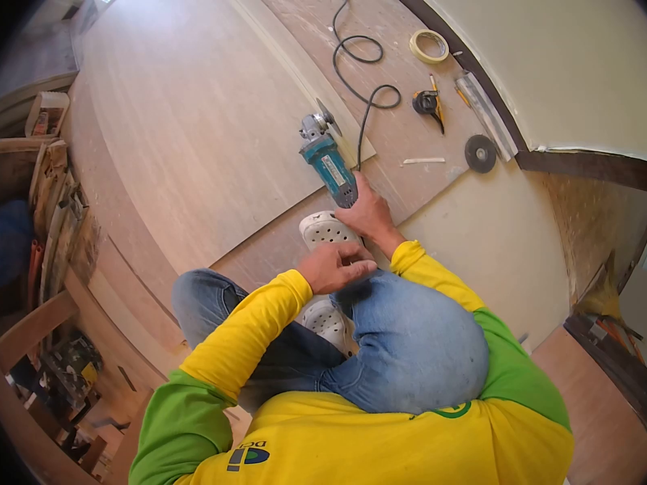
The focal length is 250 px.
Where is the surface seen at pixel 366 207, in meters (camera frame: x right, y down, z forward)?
(0.080, -0.065, 0.463)

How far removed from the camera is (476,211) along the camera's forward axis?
1.928ft

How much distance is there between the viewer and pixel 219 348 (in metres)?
0.306

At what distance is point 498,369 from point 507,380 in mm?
18

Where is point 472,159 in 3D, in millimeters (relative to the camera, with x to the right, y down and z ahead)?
(370, -212, 524)

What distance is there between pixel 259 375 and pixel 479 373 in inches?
14.29

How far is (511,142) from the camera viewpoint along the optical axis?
49.1cm

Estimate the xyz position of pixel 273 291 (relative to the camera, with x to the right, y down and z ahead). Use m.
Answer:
(-0.074, 0.071, 0.357)

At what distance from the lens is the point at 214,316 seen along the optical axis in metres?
0.378

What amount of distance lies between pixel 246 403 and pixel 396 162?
612 mm

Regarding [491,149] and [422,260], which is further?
[491,149]

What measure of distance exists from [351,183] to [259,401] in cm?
45.2

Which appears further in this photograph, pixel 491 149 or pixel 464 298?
pixel 491 149

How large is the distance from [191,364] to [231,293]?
0.163 meters

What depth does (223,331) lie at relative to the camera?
0.329 m

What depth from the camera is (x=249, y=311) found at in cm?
34.6

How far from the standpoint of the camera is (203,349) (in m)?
0.304

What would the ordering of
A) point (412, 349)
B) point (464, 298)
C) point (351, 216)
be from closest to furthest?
point (412, 349) < point (464, 298) < point (351, 216)

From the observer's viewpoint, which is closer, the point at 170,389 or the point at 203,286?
the point at 170,389

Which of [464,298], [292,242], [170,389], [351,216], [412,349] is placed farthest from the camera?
[292,242]

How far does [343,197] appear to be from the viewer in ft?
1.602

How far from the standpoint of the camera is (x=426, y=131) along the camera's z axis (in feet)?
1.705

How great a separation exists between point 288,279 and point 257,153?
32.1cm
